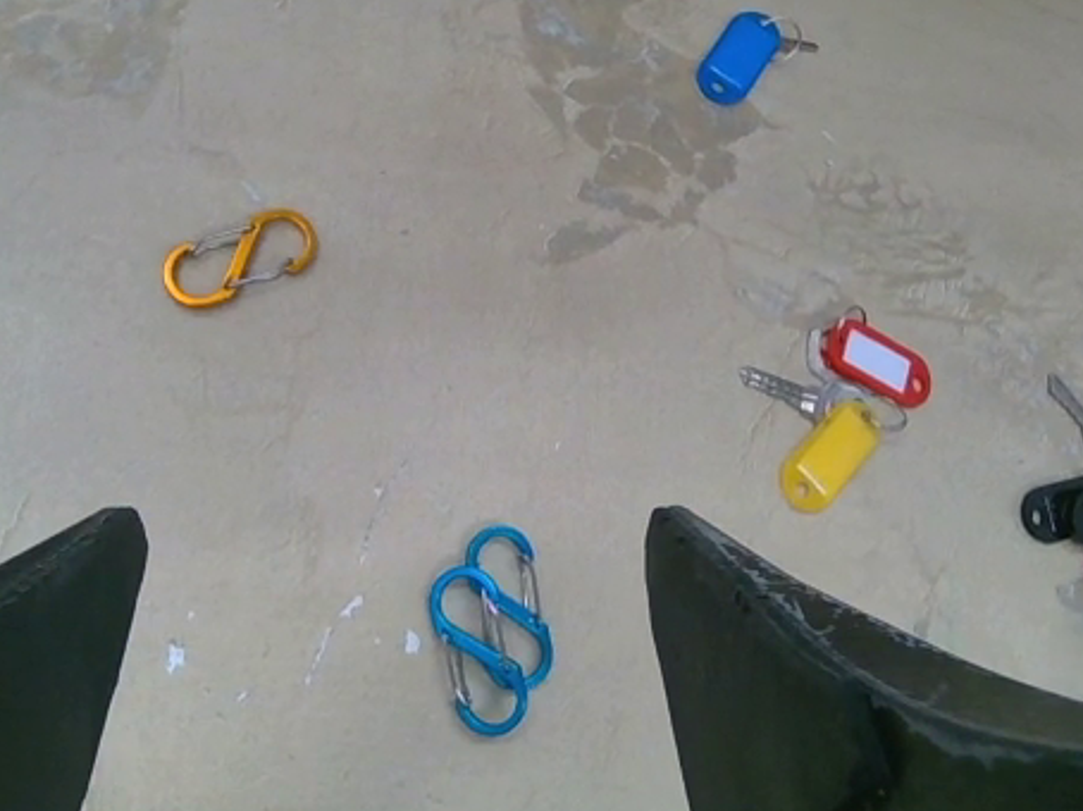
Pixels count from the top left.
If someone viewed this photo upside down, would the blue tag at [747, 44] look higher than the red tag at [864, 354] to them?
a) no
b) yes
a)
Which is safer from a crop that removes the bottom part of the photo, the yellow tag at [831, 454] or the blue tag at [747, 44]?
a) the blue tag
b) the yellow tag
a)
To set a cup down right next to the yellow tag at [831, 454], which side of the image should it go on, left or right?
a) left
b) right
b)
